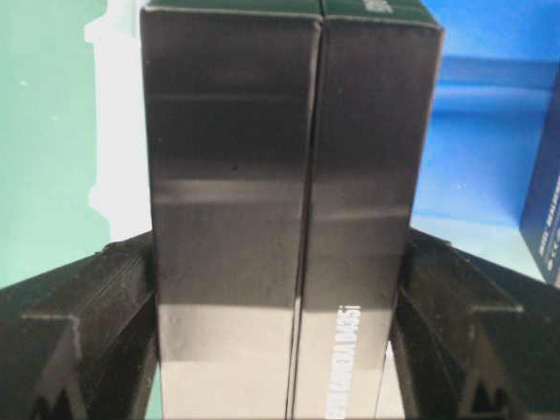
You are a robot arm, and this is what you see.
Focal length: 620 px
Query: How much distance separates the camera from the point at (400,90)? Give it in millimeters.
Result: Approx. 101 mm.
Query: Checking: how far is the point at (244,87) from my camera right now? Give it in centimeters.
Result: Approx. 10 cm.
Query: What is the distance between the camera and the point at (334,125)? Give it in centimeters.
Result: Approx. 10 cm.
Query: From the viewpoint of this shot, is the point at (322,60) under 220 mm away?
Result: Yes.
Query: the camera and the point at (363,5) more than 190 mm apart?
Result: No.
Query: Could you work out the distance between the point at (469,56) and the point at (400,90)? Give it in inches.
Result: Approx. 11 in.
